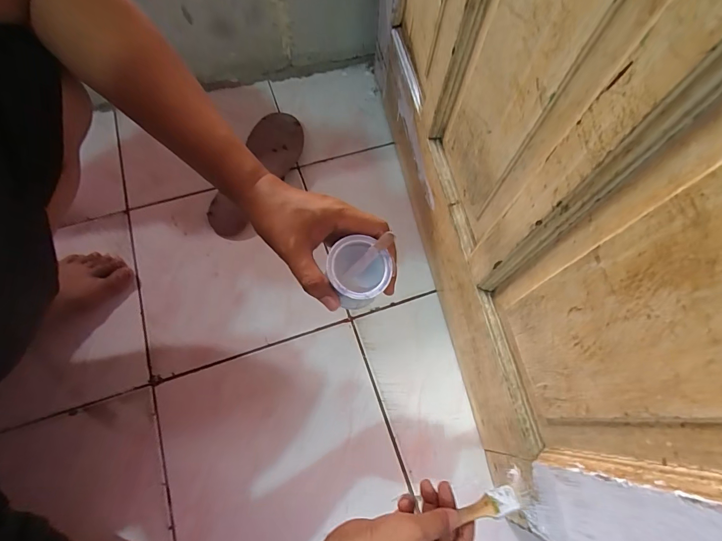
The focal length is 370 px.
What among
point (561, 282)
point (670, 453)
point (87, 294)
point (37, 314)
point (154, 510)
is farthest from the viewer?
point (87, 294)

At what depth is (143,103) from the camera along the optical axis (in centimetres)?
30.8

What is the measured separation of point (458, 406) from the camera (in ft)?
1.75

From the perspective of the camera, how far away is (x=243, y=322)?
57.2cm

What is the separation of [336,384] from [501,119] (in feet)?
1.33

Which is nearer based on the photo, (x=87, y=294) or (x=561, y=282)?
(x=561, y=282)

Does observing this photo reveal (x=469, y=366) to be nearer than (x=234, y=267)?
Yes

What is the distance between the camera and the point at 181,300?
58.0 centimetres

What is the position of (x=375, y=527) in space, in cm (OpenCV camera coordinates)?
(1.3, 22.3, 31.8)

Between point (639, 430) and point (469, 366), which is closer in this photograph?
point (639, 430)

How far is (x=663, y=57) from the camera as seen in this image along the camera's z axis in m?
0.18

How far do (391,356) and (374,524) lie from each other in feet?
0.84

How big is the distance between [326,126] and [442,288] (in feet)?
1.36

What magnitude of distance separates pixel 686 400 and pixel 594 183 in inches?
5.38

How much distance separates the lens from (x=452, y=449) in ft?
1.68

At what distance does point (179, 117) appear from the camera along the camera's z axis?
0.31m

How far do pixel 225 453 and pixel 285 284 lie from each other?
255 millimetres

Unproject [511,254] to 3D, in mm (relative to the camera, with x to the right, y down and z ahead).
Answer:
(142, -15, 346)

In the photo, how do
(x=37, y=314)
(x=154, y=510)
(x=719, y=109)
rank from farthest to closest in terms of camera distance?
(x=154, y=510)
(x=37, y=314)
(x=719, y=109)

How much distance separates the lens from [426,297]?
0.59 metres

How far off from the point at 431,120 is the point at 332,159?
0.790ft

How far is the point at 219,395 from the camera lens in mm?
539

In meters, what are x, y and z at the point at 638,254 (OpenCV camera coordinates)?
(0.165, -0.009, 0.218)
